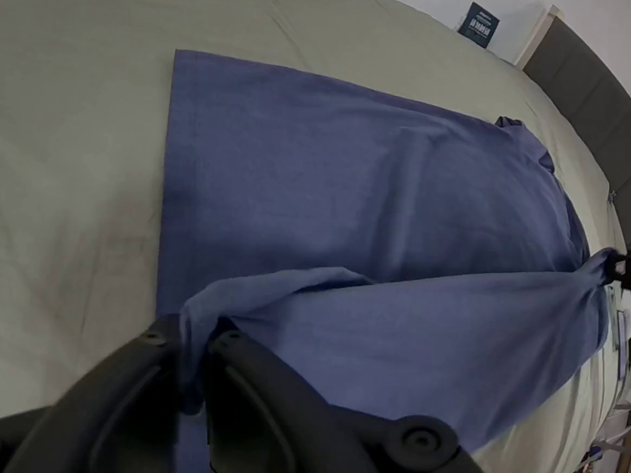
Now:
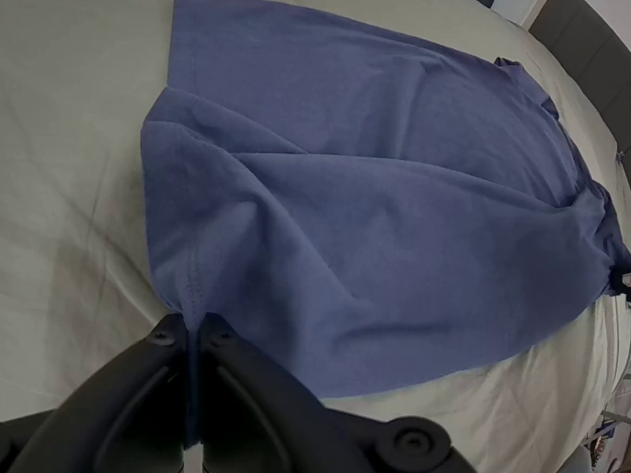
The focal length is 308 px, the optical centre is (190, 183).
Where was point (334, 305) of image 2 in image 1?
hidden
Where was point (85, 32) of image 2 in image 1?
[74, 95]
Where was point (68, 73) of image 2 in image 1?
[53, 149]
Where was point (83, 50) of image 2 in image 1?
[70, 119]
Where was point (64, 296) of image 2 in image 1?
hidden
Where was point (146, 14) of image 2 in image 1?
[142, 76]
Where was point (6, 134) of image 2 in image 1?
out of view
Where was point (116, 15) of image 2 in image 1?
[109, 75]
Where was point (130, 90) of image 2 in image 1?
[121, 178]
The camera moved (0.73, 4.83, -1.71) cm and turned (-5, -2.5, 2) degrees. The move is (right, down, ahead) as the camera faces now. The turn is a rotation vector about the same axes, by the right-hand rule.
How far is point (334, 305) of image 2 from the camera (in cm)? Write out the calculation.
Match in image 1: hidden, so can't triangulate
Estimated depth ≈ 14.7 cm
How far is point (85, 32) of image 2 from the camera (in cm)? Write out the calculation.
Match in image 1: (74, 95)
Lens distortion: too large to triangulate
Estimated depth ≈ 25.0 cm
